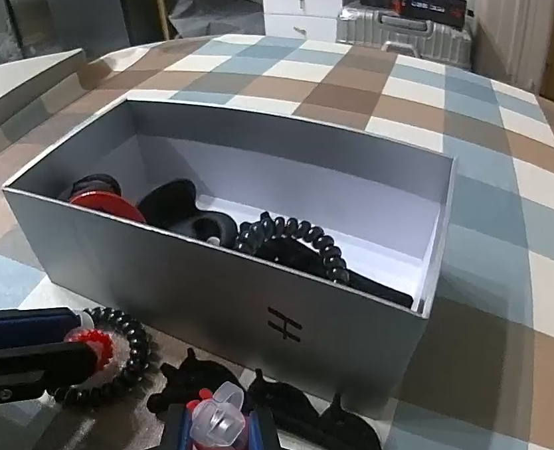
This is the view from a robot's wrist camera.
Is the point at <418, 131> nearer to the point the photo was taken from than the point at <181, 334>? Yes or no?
No.
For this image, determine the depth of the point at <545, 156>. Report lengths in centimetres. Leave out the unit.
32.0
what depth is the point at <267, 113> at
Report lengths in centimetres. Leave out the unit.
19.7
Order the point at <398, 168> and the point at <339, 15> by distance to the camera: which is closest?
point at <398, 168>
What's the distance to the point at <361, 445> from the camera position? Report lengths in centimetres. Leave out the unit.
12.4
